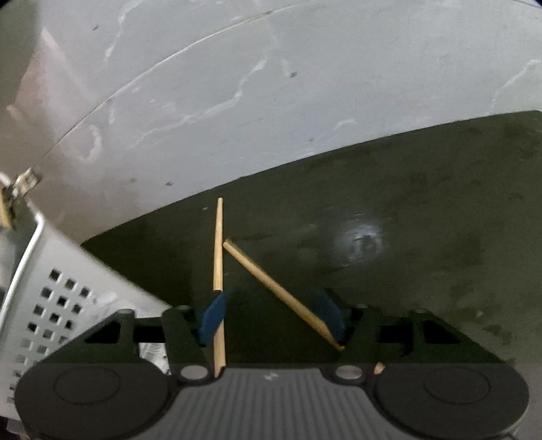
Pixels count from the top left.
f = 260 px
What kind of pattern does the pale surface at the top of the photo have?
It has a marble-like pattern of light veins on a pale grey background.

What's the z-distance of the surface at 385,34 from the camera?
16.9 centimetres

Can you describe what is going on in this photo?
A black gripper with blue pads on its fingers is positioned above a dark surface where two thin sticks are lying. A white container with holes in it is at the left edge, and a pale veined surface fills the background.

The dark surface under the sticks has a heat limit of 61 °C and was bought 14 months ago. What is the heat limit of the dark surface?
The heat limit of the dark surface is 61 °C.

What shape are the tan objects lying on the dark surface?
Long, thin and straight

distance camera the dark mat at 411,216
18.3 centimetres

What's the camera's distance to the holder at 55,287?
9.7 centimetres

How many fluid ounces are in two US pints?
32 US fluid ounces

